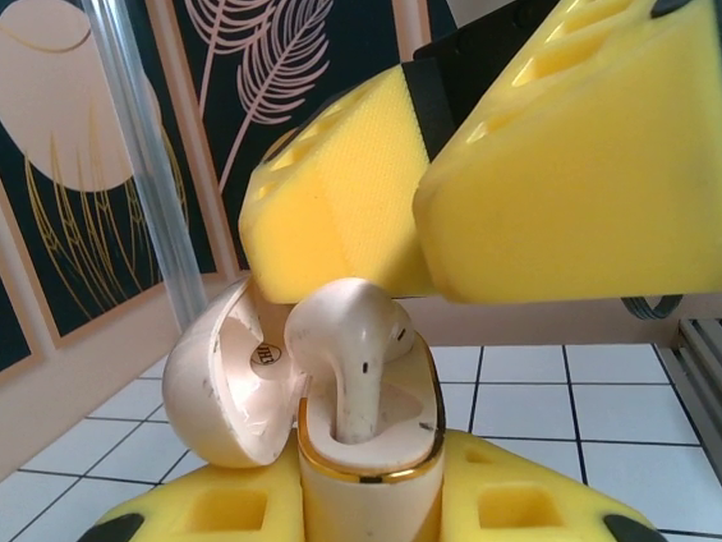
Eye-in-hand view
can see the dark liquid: No.
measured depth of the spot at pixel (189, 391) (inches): 2.6
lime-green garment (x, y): No lime-green garment in view.
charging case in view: Yes.
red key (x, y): No red key in view.
